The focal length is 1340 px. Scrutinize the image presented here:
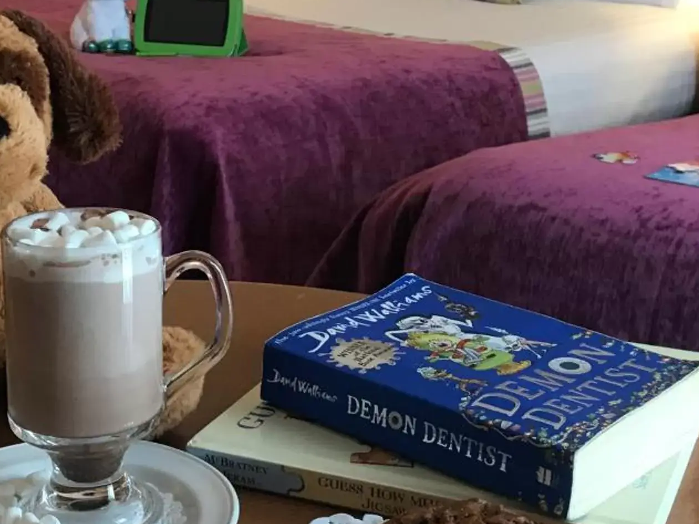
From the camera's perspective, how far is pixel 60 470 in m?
0.90

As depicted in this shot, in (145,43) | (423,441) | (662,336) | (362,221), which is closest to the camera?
(423,441)

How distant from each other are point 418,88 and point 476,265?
86 centimetres

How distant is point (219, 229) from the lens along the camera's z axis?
2288 millimetres

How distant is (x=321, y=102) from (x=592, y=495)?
65.2 inches

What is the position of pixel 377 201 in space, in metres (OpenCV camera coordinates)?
(0.04, -0.09, 2.07)

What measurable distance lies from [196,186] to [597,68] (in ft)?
3.58

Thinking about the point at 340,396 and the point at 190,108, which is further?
the point at 190,108

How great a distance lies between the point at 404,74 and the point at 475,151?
528 millimetres

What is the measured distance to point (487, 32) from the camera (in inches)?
119

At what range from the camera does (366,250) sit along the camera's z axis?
6.71ft

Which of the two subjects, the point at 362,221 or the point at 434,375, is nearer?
the point at 434,375

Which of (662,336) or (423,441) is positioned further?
(662,336)

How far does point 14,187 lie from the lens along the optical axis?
1032 millimetres

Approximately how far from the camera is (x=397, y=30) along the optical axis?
306cm

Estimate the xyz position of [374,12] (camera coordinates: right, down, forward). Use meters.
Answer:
(0.06, -0.61, 3.27)

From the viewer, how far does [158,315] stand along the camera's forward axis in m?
0.89

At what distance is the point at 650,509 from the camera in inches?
35.0

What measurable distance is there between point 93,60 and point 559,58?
993 millimetres

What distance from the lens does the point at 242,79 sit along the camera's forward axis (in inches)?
98.9

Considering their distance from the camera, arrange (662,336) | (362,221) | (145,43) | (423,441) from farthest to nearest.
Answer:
(145,43), (362,221), (662,336), (423,441)

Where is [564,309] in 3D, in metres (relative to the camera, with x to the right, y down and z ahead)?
(0.28, 0.06, 1.72)

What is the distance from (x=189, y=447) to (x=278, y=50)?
194cm
